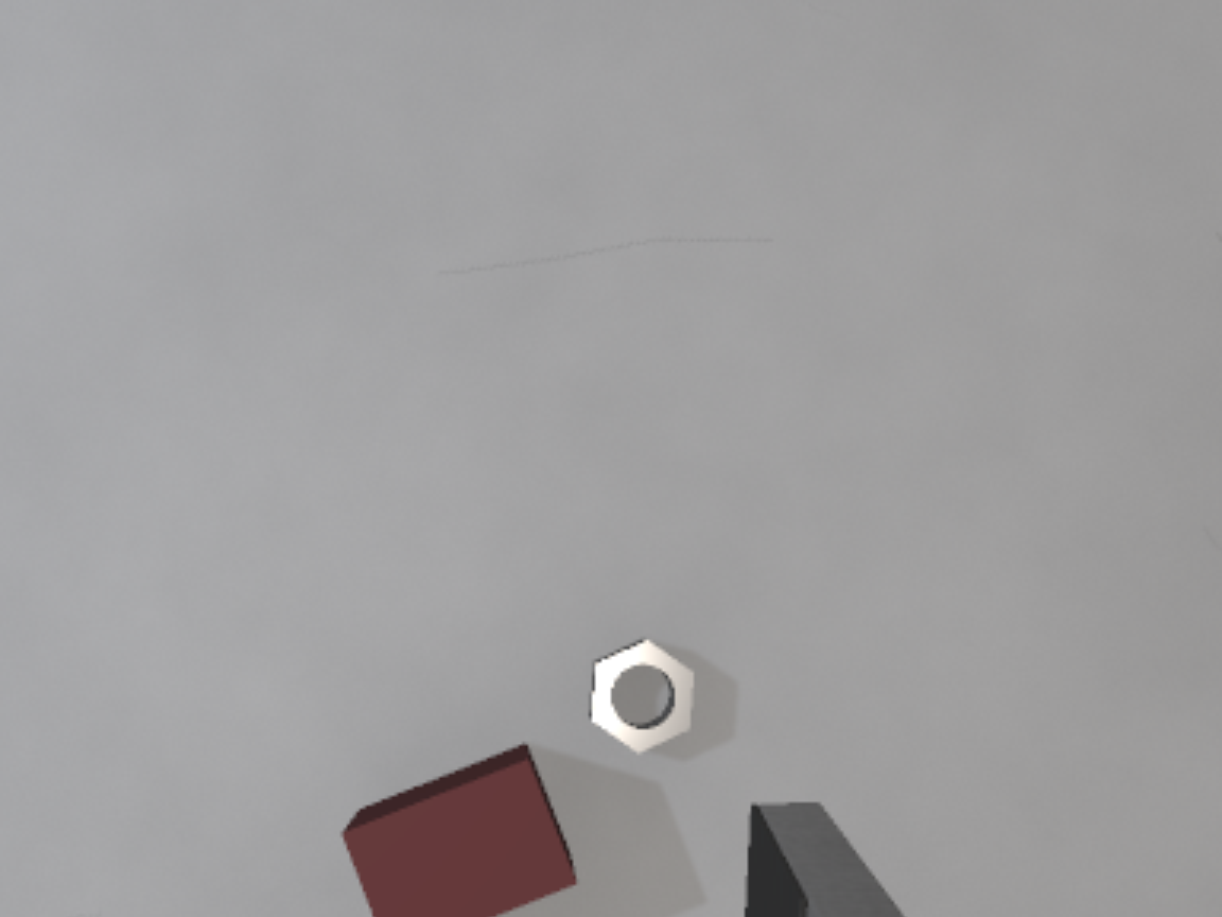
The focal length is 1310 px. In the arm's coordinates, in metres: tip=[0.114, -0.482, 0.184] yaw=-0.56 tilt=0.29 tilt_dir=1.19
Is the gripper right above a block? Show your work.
Block: pixel (459, 851)
Where the gripper would land: (430, 730)
Offset right in the picture ≈ 0.007 m
Offset up in the picture ≈ -0.019 m
Picture right, in the arm's axes = (cos(yaw), sin(yaw)) = (cos(-0.56), sin(-0.56)) = (0.847, -0.531)
Picture up, in the arm's axes = (-sin(yaw), cos(yaw)) = (0.531, 0.847)
Move = offset right * picture right + offset up * picture up = 0.007 * (0.847, -0.531) + (-0.019) * (0.531, 0.847) = (-0.004, -0.020) m
Goal = tip + move = (0.114, -0.482) + (-0.004, -0.020) = (0.110, -0.502) m
Distance to move = sqrt((-0.004)^2 + (-0.020)^2) = 0.02040 m
Lined up (within 0.02 m)? 0.02040 >= 0.02, so no
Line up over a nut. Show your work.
Nut: pixel (669, 717)
Where the gripper would land: (430, 730)
Offset right in the picture ≈ 0.049 m
Offset up in the picture ≈ 0.003 m
Picture right, in the arm's axes = (cos(yaw), sin(yaw)) = (cos(-0.56), sin(-0.56)) = (0.847, -0.531)
Picture up, in the arm's axes = (-sin(yaw), cos(yaw)) = (0.531, 0.847)
Move = offset right * picture right + offset up * picture up = 0.049 * (0.847, -0.531) + 0.003 * (0.531, 0.847) = (0.043, -0.023) m
Goal = tip + move = (0.114, -0.482) + (0.043, -0.023) = (0.157, -0.505) m
Distance to move = sqrt(0.043^2 + (-0.023)^2) = 0.049 m
Lined up to begin with (within 0.02 m)? 0.049 >= 0.02, so no
